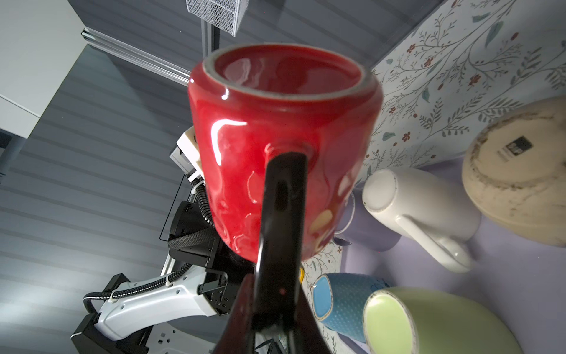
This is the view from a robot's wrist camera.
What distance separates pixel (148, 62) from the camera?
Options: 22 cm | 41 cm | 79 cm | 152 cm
79 cm

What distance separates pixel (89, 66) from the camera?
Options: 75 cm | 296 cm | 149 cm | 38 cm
75 cm

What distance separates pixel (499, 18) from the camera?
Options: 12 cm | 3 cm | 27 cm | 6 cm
27 cm

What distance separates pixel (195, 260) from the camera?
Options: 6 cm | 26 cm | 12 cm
26 cm

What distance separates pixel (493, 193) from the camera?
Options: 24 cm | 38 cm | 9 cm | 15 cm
15 cm

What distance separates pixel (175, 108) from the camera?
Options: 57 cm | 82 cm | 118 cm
82 cm

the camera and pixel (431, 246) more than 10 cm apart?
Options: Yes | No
Yes

